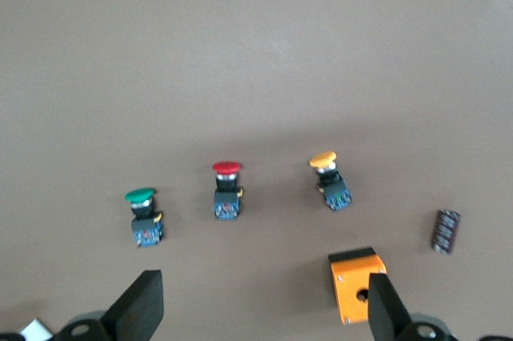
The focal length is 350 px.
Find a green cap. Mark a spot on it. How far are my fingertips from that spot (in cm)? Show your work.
Where the fingertips would meet: pixel (269, 281), depth: about 16.4 cm
Green cap: pixel (138, 195), depth: about 48.7 cm
Forward = object depth - fingertip depth = 48.7 - 16.4 = 32.3 cm
Right of the fingertips: about -20.4 cm
Down from the fingertips: about -0.2 cm
Straight-line distance = sqrt(forward^2 + right^2 + down^2) = sqrt(32.3^2 + (-20.4)^2 + (-0.2)^2) = 38.2 cm
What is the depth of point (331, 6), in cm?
47.8
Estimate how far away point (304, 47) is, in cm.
48.6
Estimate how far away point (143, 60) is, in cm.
47.5
